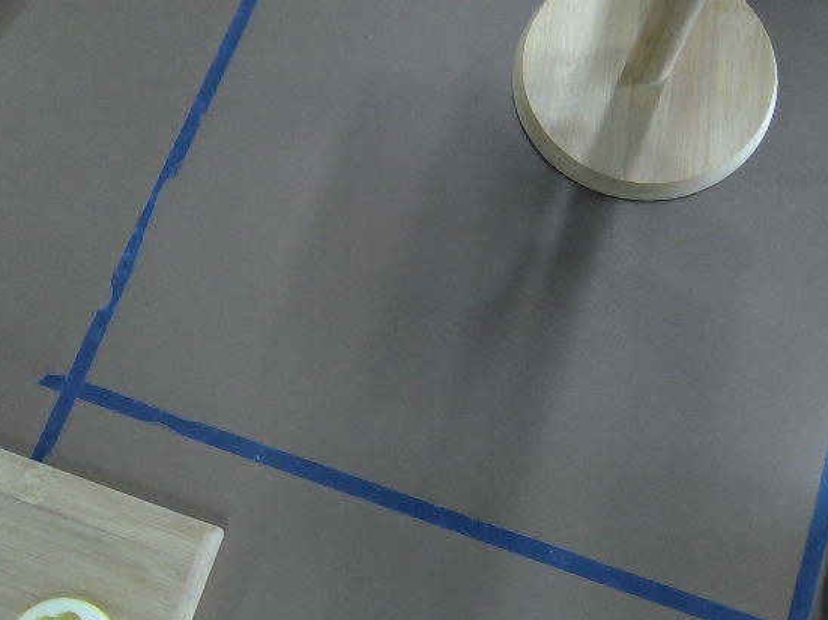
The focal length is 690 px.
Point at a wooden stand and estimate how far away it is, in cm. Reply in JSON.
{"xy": [645, 98], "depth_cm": 39.4}
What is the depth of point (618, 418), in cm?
37.1
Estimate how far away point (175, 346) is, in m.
0.385
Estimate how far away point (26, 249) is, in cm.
39.9
